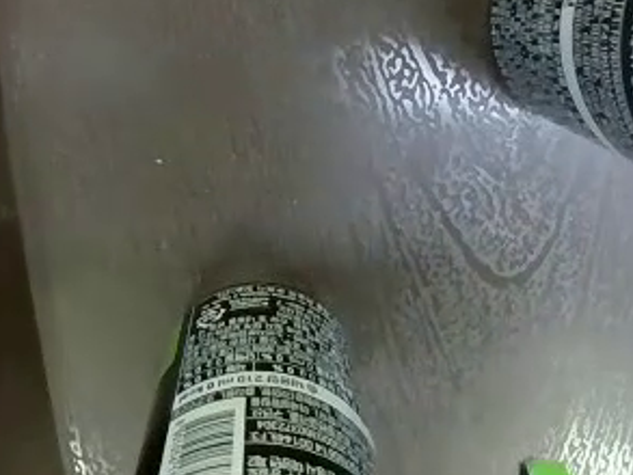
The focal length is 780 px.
Estimate the distance between the camera and the spot at (478, 130).
[A] 309mm [B] 134mm [C] 204mm
Answer: C
please estimate depth for the spot at (495, 350)
[A] 226mm [B] 76mm [C] 44mm [D] 131mm
Answer: A
please estimate depth for the spot at (439, 1)
[A] 192mm [B] 95mm
Answer: A
how far the spot at (98, 417) from the spot at (478, 130)
[A] 63mm [B] 29mm [C] 298mm [D] 137mm
Answer: D
From this vantage point, how far off is the spot at (627, 320)?
[A] 579mm [B] 925mm [C] 362mm [D] 227mm
Answer: D
How far does the spot at (98, 417) lie from the point of view of this shot?
[A] 481mm [B] 224mm [C] 1036mm
Answer: B
Please tell me the depth of the spot at (387, 281) as seen from the camera.
[A] 216mm [B] 309mm
Answer: A
How far back from the lens is the spot at (558, 357)?
[A] 898mm [B] 228mm [C] 453mm
Answer: B
